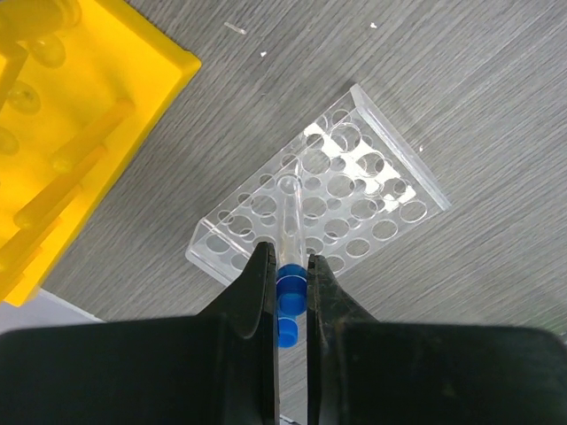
(1) What's the range from the camera to point 230,219?
Solution: about 9.3 in
(2) Check if point 253,282 is closer to camera than point 150,79.
Solution: yep
(3) Which one's further back, point 84,149 or point 43,98?
Solution: point 43,98
(4) please estimate depth for point 153,87
Solution: about 7.6 in
